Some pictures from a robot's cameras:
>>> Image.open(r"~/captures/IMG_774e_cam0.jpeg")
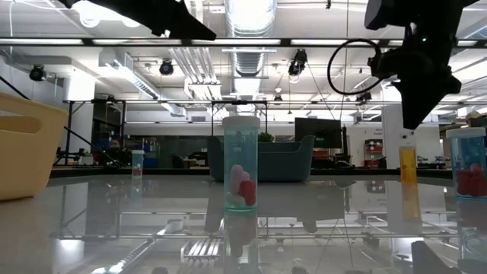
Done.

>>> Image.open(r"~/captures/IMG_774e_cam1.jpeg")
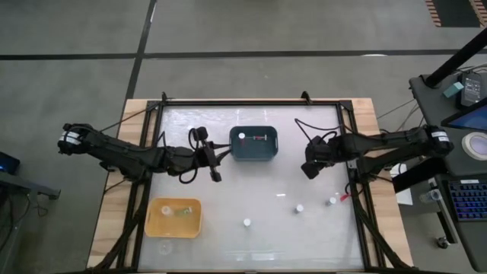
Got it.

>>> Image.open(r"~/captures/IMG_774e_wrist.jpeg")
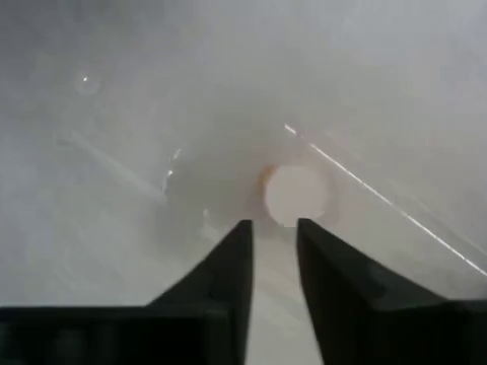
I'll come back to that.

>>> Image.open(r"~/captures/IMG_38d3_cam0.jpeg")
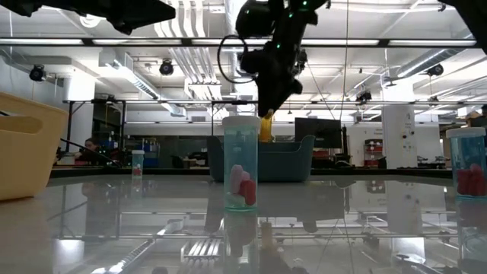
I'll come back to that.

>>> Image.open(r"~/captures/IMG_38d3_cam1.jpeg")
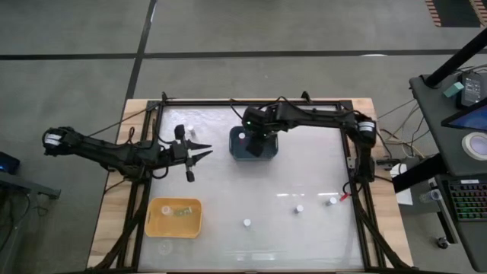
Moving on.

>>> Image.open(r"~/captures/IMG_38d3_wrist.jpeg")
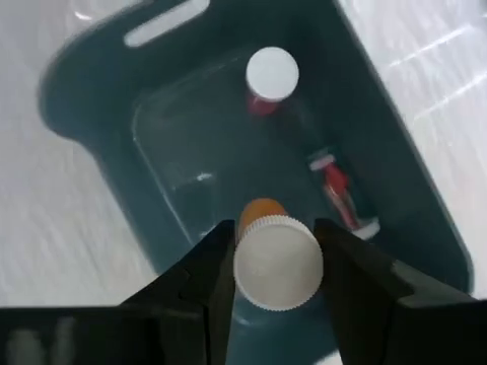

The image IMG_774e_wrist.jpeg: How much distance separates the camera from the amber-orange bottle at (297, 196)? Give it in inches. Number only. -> 5.4
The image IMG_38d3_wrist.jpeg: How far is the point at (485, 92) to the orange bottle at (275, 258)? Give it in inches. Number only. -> 9.1
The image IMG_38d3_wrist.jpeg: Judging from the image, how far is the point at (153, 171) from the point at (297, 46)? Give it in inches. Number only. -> 4.8
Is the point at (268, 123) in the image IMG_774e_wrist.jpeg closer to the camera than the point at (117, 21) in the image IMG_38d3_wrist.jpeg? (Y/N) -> N
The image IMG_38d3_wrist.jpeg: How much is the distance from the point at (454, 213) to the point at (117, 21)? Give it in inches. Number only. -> 9.5
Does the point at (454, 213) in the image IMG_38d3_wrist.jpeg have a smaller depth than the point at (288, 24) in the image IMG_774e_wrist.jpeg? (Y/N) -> N
